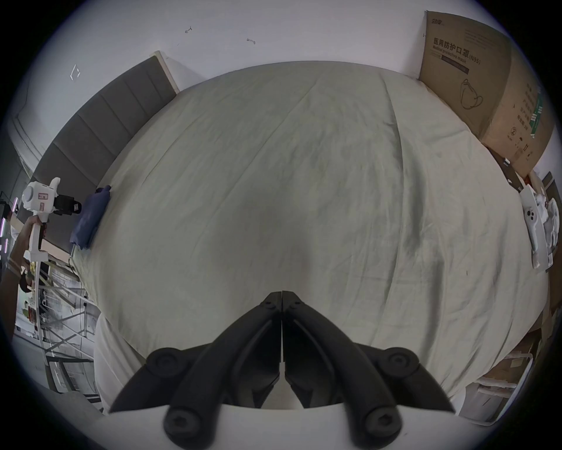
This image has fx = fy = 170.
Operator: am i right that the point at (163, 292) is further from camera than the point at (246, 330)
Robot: yes
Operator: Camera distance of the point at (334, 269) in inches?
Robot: Approximately 6.3 inches.
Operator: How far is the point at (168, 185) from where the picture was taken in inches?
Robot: The camera is 10.2 inches from the point at (168, 185).
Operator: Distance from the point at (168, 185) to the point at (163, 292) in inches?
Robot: approx 7.6 inches
